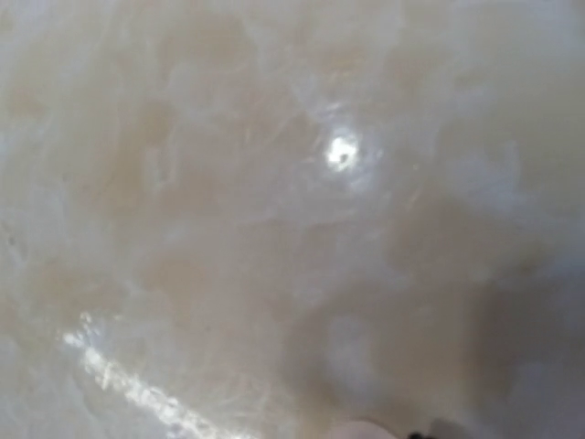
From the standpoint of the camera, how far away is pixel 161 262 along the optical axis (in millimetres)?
136

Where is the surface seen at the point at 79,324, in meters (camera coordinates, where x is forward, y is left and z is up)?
(0.146, 0.070, -0.035)

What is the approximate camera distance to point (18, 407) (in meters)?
0.15

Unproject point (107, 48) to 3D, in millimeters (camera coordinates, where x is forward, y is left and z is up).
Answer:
(147, 61, 58)

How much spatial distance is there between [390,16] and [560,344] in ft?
0.31

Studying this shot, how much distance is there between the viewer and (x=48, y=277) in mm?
151

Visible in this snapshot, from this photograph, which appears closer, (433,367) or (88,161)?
(433,367)

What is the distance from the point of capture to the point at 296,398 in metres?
0.12

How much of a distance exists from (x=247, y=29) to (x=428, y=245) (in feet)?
0.26

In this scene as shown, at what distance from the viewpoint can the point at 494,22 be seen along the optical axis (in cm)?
10.9

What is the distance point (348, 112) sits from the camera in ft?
0.40

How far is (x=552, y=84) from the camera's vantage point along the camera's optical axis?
0.10m

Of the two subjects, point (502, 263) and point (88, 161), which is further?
point (88, 161)

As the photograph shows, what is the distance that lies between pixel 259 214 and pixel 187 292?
0.03 meters

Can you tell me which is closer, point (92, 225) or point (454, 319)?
point (454, 319)

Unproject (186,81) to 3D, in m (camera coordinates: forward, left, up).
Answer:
(0.136, 0.031, 0.042)

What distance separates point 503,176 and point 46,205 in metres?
0.14

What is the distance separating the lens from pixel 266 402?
0.408ft

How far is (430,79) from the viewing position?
11.4cm

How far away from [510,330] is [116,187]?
12.1cm
